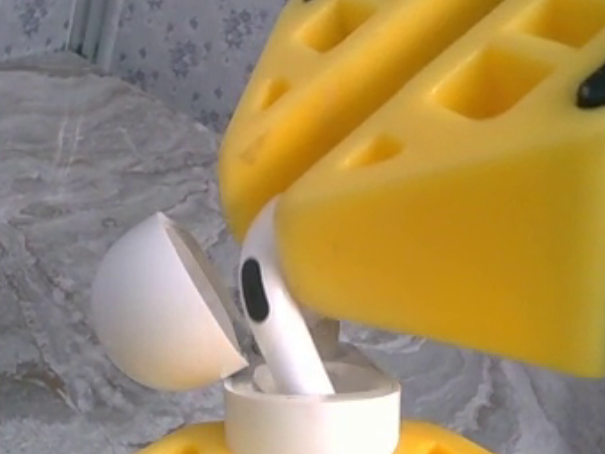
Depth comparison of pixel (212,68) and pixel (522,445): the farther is pixel (212,68).
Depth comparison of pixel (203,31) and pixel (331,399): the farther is pixel (203,31).
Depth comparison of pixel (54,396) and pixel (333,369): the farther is pixel (54,396).
